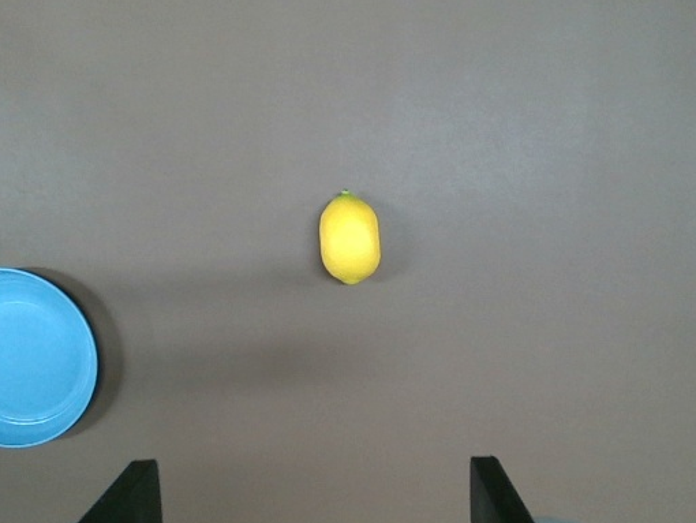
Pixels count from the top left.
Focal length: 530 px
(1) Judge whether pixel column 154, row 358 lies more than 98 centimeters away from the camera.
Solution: No
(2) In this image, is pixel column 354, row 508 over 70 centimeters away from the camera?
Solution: No
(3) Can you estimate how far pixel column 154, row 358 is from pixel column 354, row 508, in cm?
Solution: I get 27.6 centimeters.
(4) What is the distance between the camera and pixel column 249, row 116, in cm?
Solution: About 54.4 centimeters from the camera.
